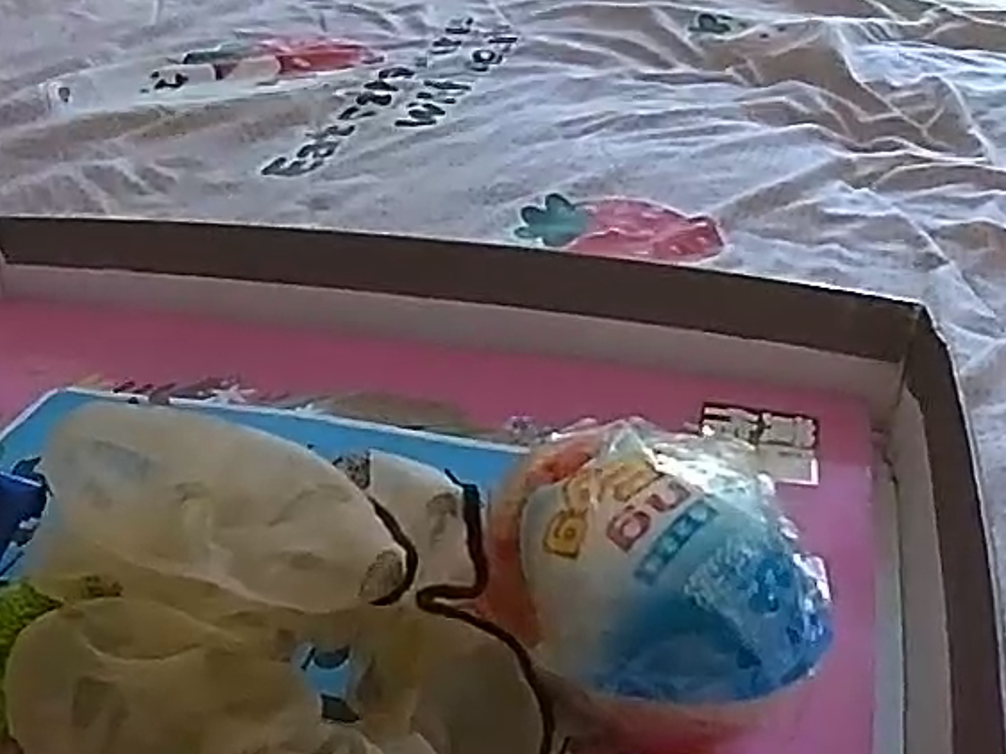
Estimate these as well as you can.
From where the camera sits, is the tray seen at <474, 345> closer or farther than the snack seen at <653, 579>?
farther
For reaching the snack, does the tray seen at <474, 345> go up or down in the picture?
down
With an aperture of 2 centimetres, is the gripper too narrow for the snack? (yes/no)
Yes
